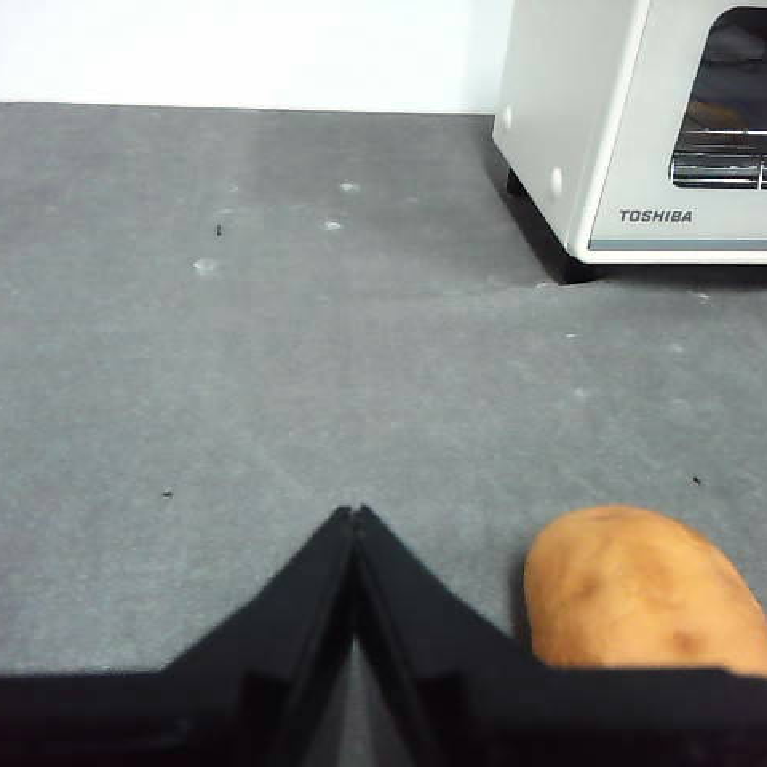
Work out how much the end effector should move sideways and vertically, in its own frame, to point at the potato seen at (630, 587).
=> 7.0 centimetres right; 4.4 centimetres down
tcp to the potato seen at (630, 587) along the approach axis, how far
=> 5.2 centimetres
